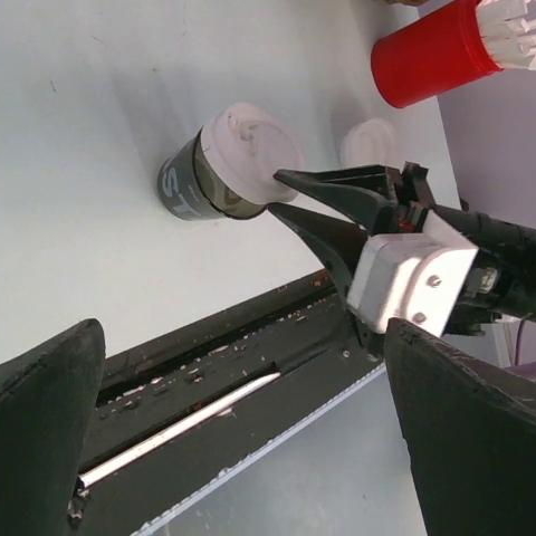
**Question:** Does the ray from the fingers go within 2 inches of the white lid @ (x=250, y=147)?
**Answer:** no

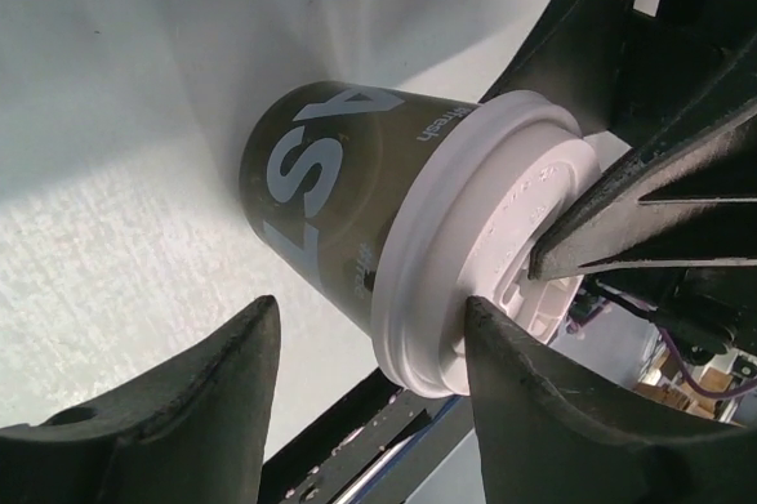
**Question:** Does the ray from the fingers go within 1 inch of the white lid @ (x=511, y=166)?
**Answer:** no

